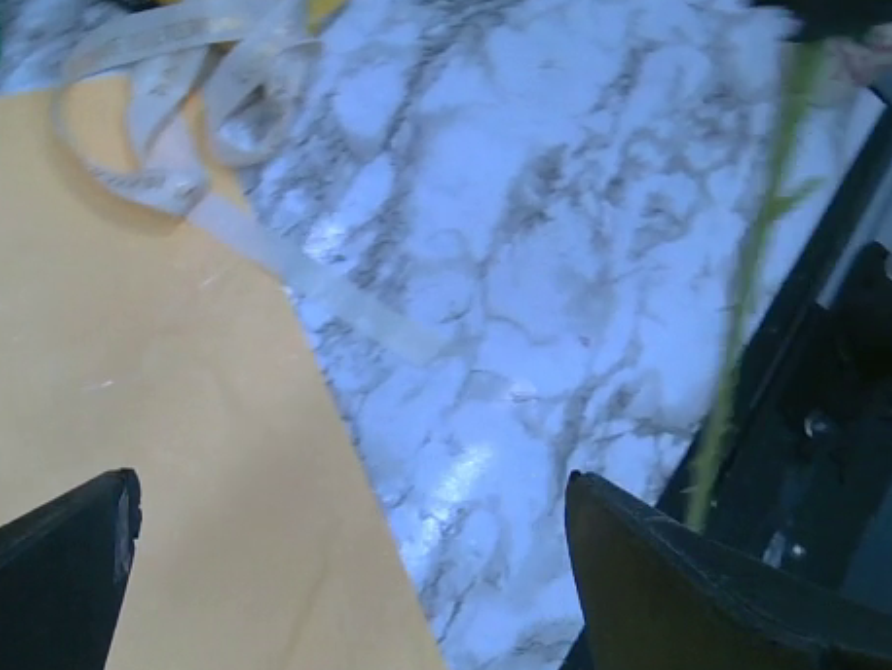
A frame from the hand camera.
If the gripper needs to reach the ribbon at (166, 43), does it go left or right from the camera's viewpoint? Format: JSON -> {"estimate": "left"}
If the image were mistakenly rotated 180 degrees, which side of centre would the paper at (14, 334) land on, left or right? Format: JSON -> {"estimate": "right"}
